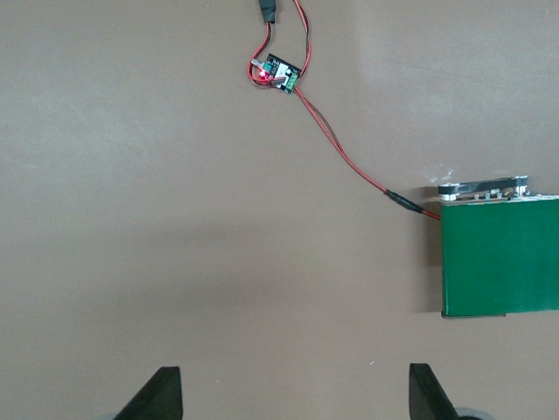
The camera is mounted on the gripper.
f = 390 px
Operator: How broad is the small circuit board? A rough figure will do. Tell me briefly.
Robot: Maybe 5 cm.
